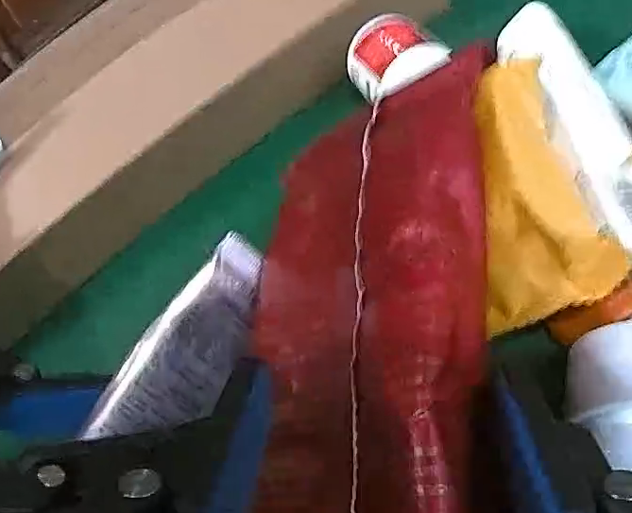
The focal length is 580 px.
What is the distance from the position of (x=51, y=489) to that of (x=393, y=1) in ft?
0.758

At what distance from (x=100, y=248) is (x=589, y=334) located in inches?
7.28

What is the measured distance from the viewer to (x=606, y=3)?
8.80 inches

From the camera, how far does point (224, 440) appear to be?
0.094 m

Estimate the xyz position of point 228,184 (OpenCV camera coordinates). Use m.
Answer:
(-0.036, -0.029, 0.236)

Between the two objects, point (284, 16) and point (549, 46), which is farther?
point (284, 16)

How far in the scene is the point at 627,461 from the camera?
0.093 meters

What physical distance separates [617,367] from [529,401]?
2.8cm

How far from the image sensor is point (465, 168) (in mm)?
130

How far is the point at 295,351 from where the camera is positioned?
130mm

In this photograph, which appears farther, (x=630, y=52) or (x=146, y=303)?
(x=146, y=303)

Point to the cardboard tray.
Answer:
(196,97)

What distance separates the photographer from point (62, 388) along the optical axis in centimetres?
15.0

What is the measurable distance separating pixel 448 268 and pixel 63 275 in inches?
6.62

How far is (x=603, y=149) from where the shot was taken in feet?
0.471

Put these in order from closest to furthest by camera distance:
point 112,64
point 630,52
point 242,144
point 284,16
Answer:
point 630,52 < point 242,144 < point 284,16 < point 112,64

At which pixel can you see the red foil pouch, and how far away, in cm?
[385,373], 11.2 cm

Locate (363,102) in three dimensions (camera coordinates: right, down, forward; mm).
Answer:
(19, -64, 236)

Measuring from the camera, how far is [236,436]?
0.097 metres
